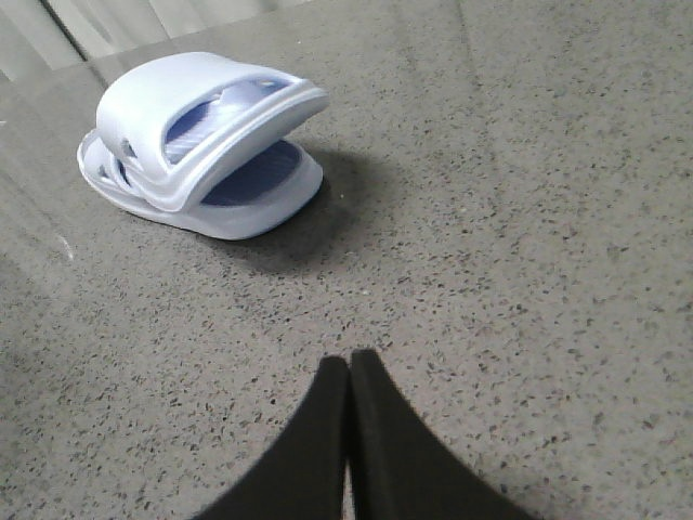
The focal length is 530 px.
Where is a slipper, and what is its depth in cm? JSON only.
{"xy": [186, 151], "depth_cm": 23.4}
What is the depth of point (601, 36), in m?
0.331
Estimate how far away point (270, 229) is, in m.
0.304
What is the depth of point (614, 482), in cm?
15.2
